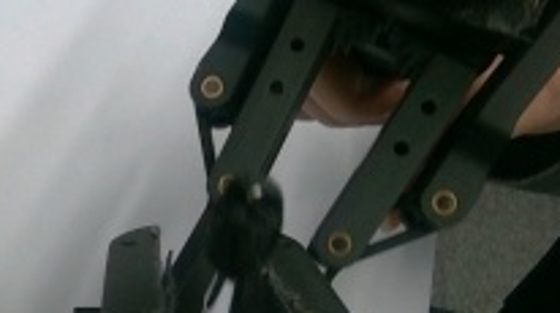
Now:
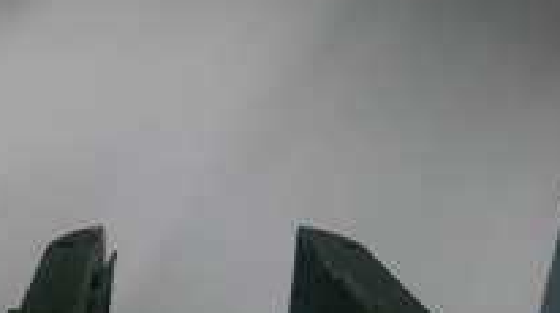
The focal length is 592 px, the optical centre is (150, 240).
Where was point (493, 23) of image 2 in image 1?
[340, 186]
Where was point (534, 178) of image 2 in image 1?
out of view
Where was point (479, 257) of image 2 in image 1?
out of view
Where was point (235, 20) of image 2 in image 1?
[92, 225]
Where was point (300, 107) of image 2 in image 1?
out of view
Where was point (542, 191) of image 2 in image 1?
out of view
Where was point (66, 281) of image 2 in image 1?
on the gripper
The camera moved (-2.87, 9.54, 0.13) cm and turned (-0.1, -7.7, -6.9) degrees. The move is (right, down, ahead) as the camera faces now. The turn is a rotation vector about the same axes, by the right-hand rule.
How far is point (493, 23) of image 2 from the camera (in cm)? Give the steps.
Match in image 1: (340, 186)
Lens distortion: small
With the camera's turn undone = (340, 186) rotated by (0.1, 7.7, 6.9) degrees = (438, 211)
Shift in y = 211 - 23 = 188 px
Pixels from centre = 211 - 240 = -29 px
Depth = (focal length · move down - pixels from centre · move ahead) / shift = (592 · 9.54 - (-29) · 0.13) / 188 = (5647.68 - (-3.77)) / 188 = 5651.45 / 188 = 30.1 cm
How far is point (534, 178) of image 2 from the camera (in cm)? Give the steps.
Match in image 1: out of view, so can't triangulate
Depth ≈ 25.0 cm
